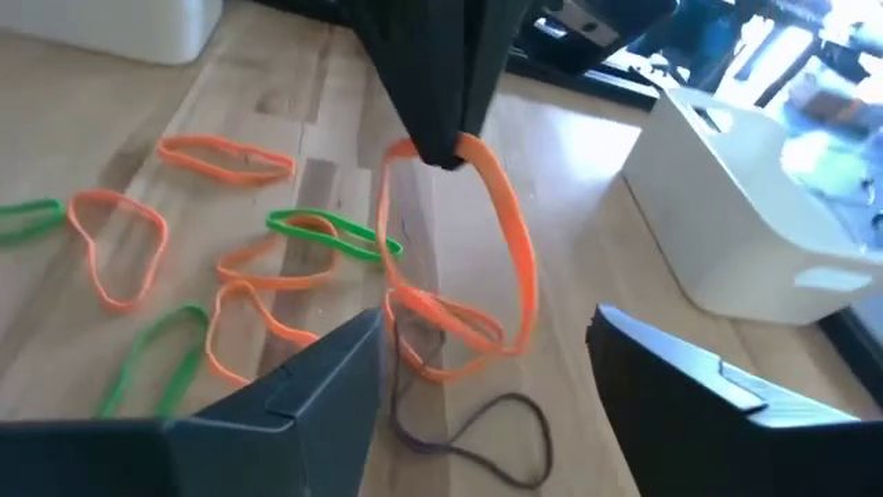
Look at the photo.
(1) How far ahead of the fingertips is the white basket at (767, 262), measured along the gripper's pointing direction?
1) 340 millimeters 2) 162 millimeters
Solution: 2) 162 millimeters
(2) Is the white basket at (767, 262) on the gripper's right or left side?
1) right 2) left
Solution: 1) right
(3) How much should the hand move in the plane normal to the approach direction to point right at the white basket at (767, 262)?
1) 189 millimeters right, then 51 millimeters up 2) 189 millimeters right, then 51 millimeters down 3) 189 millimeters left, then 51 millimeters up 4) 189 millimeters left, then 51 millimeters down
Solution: 2) 189 millimeters right, then 51 millimeters down
